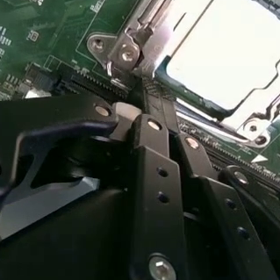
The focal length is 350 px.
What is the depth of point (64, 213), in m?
0.074
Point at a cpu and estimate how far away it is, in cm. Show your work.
Location: (238, 43)
Edges: (201, 96), (264, 8)
Span in pixels = √((264 - 201)² + (96 - 8)²) = 108 px
True span ≈ 4.3 cm
Depth = focal length · true span / span in pixels = 350 · 4.3 / 108 = 13.9 cm
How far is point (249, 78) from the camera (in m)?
0.150
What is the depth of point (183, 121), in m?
0.171
